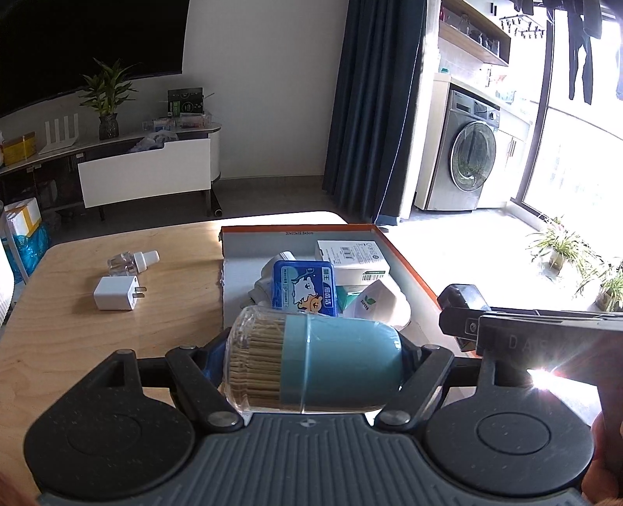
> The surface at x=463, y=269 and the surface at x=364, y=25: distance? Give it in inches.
Around 51.8 in.
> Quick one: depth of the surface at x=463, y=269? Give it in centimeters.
123.8 cm or so.
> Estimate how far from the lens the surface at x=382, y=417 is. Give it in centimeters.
Looks like 6.1 cm.
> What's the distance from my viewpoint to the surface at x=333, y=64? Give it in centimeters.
I'd estimate 138.2 cm.
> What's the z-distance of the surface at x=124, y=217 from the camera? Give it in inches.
49.9 in or so.
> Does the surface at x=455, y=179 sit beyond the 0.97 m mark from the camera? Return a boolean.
true
